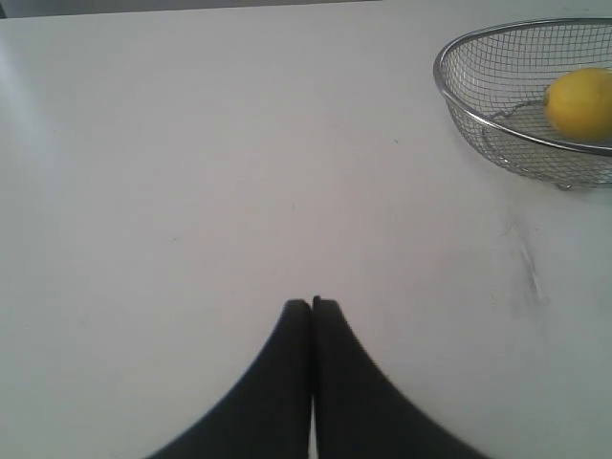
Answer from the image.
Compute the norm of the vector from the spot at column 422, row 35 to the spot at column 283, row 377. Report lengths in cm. Roughly 58.6 cm in a straight line.
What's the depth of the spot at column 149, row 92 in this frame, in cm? I'd say 48.3 cm.
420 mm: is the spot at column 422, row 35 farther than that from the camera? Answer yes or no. Yes.
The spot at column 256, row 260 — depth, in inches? About 12.0 in.
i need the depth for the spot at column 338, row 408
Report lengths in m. It's roughly 0.072 m from the lens.
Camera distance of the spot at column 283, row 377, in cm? Roughly 8.1 cm from the viewpoint.
